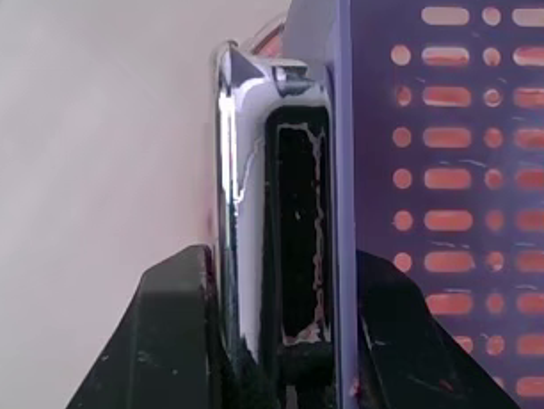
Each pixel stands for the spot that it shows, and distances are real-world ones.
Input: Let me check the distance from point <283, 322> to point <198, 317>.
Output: About 0.9 centimeters
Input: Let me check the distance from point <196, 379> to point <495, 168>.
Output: About 9.7 centimeters
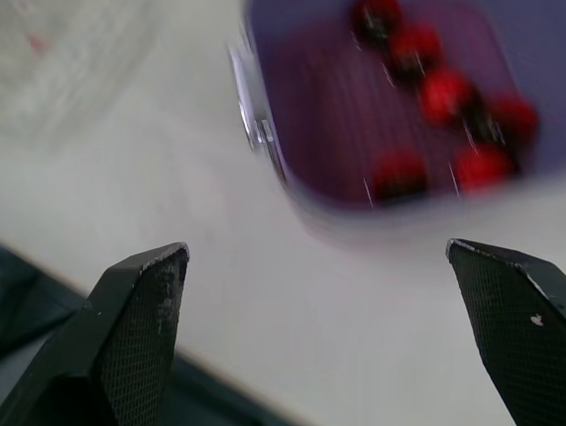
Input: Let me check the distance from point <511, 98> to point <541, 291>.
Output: About 17.8 centimeters
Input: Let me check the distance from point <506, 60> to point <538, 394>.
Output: About 20.2 centimeters
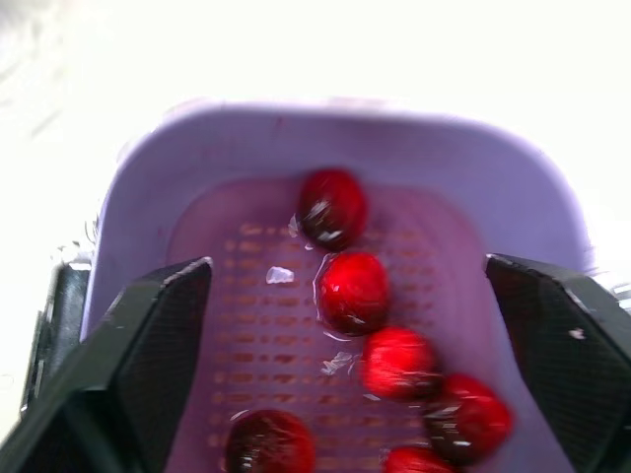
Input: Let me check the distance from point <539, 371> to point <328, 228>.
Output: About 9.2 centimeters
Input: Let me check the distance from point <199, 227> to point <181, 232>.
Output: About 0.7 centimeters
